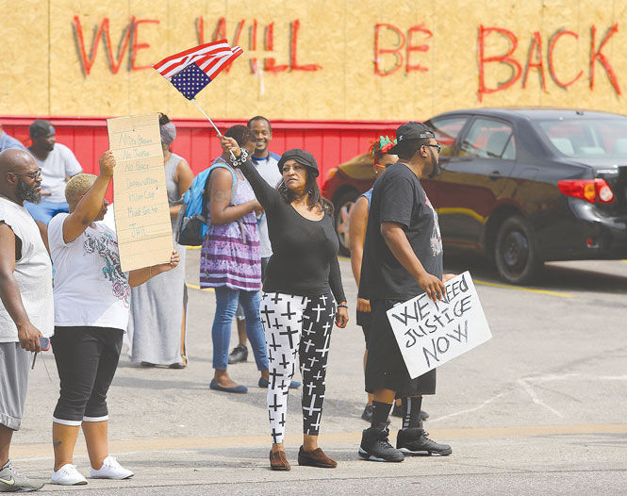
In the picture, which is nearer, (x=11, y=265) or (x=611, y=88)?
(x=11, y=265)

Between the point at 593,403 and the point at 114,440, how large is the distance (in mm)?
3908

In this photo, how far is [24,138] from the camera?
30969 millimetres

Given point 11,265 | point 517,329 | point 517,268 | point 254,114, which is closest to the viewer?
point 11,265

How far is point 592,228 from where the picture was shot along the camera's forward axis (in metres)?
23.7

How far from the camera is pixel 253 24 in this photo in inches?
1318

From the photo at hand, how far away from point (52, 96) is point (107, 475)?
20420 mm

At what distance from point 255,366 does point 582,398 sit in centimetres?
272

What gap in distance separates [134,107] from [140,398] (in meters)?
16.7

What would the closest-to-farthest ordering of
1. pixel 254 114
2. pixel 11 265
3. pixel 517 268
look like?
1. pixel 11 265
2. pixel 517 268
3. pixel 254 114

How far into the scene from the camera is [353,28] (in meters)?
34.4

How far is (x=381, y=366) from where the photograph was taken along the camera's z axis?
42.3 feet

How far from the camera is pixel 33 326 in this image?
10.7 meters

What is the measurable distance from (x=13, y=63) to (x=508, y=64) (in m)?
8.20

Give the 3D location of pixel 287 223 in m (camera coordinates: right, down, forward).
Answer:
(-0.14, -0.12, 12.47)

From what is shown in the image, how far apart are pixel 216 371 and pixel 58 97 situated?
15.8 m

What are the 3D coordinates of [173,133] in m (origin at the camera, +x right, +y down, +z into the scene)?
(-1.00, -0.82, 17.31)

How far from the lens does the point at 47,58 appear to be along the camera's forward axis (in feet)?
104

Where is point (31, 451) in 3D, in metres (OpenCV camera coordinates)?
(-1.58, 1.14, 13.55)

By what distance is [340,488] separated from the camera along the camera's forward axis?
11.2 m

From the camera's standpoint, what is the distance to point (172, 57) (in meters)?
13.3

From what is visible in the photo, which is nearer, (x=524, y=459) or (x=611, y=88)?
(x=524, y=459)

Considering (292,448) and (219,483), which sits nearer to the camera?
(219,483)
